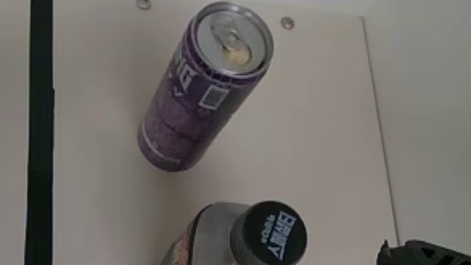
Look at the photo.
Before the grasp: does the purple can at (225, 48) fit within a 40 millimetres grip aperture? no
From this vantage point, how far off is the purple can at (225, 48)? about 39.0 centimetres
